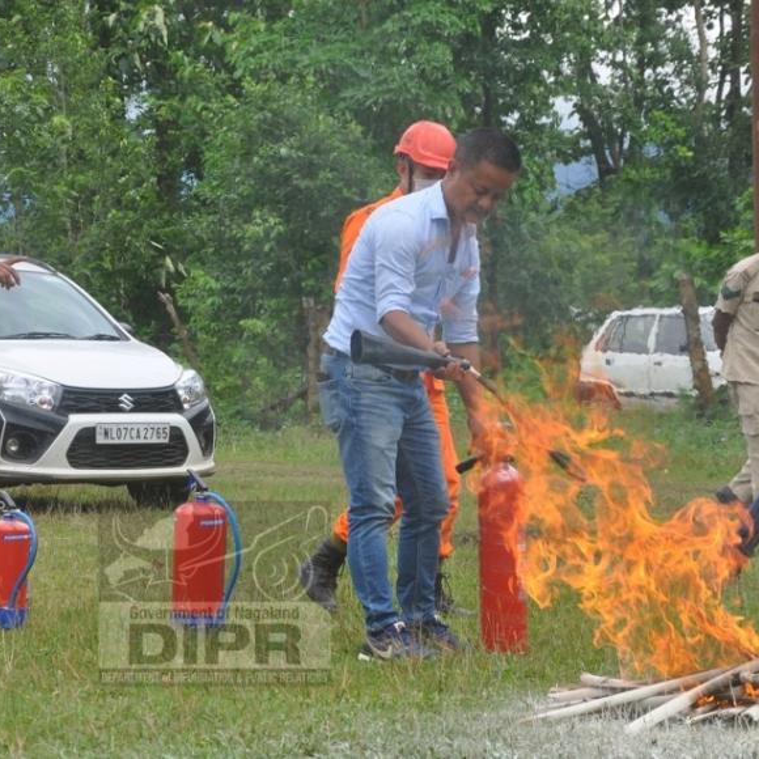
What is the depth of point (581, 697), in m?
5.75
